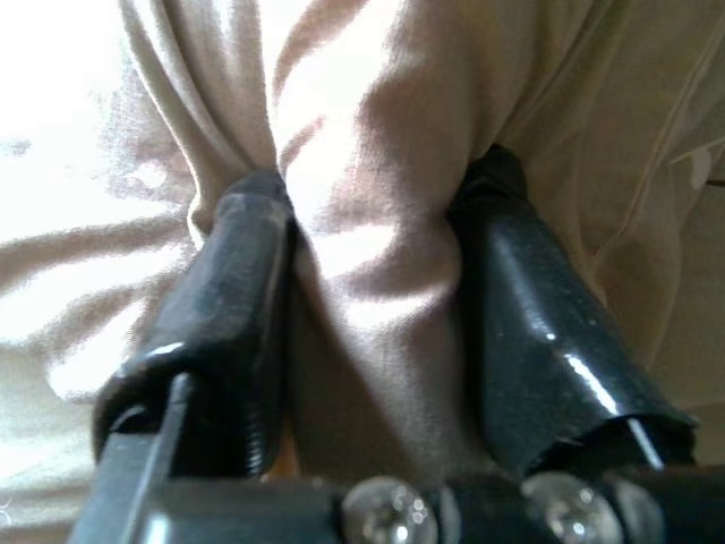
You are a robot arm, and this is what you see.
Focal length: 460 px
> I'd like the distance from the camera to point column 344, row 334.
63 millimeters
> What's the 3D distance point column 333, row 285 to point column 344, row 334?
7 millimeters
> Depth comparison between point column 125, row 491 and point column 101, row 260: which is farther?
Point column 101, row 260
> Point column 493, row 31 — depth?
62 millimeters
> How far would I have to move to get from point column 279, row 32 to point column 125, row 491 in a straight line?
66 millimeters
